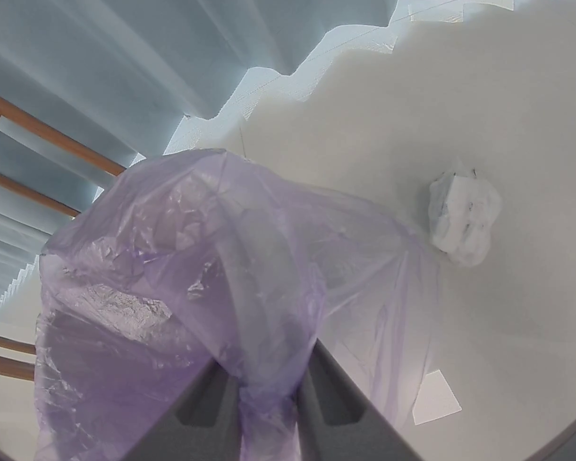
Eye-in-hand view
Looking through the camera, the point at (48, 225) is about 62.0 cm away.
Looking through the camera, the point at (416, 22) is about 36.6 cm away.
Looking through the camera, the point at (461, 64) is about 30.3 cm away.
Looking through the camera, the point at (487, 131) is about 26.7 cm away.
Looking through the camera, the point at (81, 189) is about 59.6 cm away.
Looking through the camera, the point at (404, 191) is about 30.2 cm away.
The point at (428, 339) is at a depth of 22.2 cm.
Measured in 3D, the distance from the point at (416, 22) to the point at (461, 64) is 16.4 cm.
